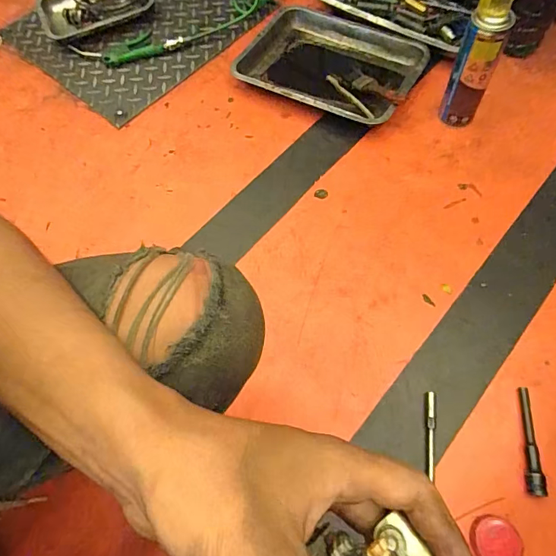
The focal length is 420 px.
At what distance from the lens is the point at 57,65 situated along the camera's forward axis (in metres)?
0.97

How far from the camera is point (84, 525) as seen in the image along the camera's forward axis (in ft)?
1.86

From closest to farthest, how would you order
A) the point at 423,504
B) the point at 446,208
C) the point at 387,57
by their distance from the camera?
1. the point at 423,504
2. the point at 446,208
3. the point at 387,57

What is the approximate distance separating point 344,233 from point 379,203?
89 mm

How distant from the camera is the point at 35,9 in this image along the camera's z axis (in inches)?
40.91

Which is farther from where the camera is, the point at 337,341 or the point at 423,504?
the point at 337,341

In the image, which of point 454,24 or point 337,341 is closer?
point 337,341

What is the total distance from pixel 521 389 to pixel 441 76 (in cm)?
62.3

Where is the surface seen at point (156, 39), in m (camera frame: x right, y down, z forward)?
(-0.293, -0.578, 0.974)

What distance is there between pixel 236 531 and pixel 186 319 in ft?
0.39

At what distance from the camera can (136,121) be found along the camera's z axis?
85.2 centimetres

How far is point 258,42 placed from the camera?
0.92 metres

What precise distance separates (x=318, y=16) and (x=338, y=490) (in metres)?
1.04

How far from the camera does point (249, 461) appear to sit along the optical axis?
0.17 metres

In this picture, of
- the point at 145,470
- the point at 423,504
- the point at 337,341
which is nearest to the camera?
the point at 145,470

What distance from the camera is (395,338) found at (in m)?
0.62

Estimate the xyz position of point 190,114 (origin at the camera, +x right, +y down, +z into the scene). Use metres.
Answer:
(-0.184, -0.349, 0.864)

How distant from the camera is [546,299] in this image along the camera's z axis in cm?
63.3

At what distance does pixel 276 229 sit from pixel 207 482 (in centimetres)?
57.9

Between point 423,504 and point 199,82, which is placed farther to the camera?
point 199,82

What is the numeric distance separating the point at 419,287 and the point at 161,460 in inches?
22.20

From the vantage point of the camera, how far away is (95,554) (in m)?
0.55

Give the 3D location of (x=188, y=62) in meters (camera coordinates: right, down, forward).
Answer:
(-0.204, -0.494, 0.922)
